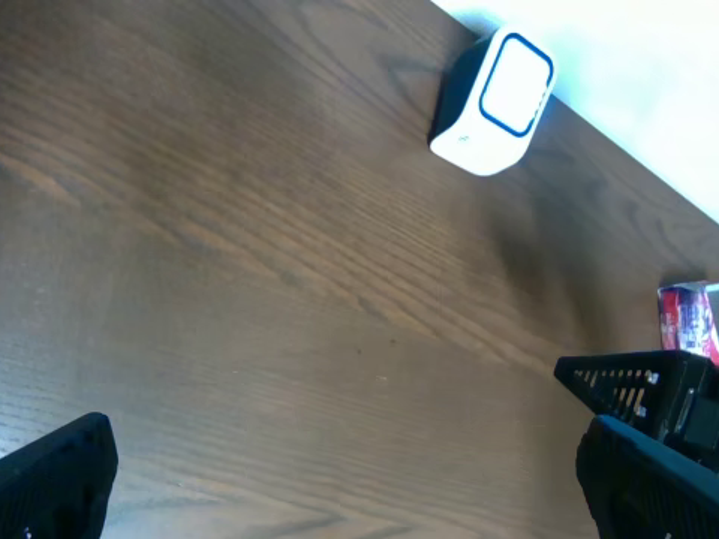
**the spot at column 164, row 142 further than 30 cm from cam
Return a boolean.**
True

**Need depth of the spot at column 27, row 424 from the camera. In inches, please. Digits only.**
12.5

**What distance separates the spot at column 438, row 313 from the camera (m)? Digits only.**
0.507

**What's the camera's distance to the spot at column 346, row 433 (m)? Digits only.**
0.441

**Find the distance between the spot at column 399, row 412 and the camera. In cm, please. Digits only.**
47.2

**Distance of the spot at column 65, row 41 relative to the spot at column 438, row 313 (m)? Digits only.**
0.400

